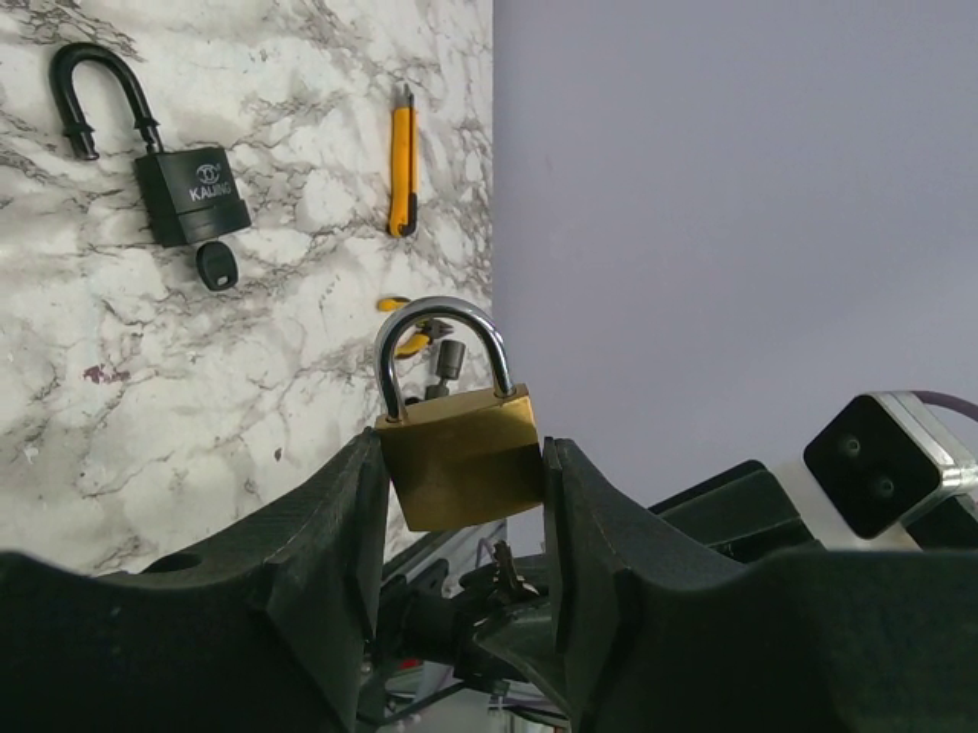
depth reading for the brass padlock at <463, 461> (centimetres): 14.3
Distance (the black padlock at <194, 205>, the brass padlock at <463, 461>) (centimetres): 26.3
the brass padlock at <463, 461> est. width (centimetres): 3.6
